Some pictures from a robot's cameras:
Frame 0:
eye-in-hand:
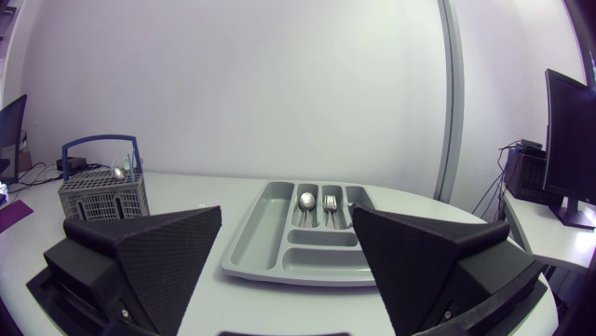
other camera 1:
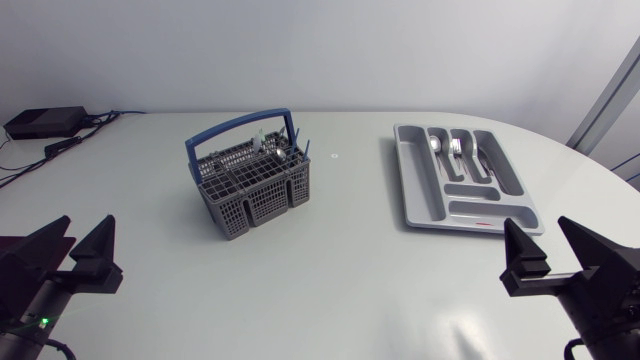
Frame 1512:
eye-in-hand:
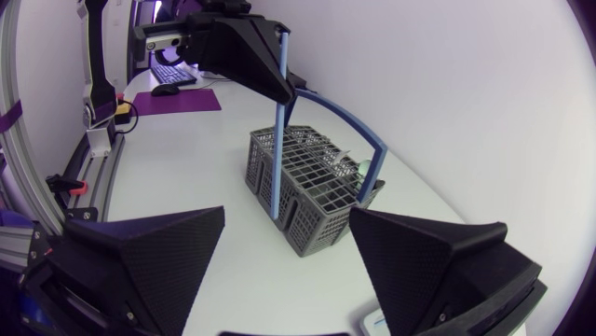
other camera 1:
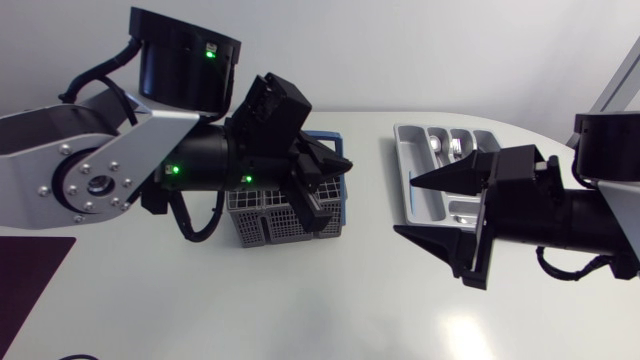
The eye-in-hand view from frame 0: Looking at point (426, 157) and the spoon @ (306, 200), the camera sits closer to the spoon @ (306, 200).
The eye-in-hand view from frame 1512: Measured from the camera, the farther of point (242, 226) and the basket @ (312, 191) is point (242, 226).
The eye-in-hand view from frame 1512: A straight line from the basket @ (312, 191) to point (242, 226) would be 147 mm long.
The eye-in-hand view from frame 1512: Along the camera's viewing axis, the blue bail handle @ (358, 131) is 270 mm out.
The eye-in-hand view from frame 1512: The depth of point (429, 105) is 594 mm.
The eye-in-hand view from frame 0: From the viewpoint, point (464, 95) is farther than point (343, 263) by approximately 180 mm.
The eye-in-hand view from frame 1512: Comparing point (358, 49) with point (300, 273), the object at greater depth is point (358, 49).
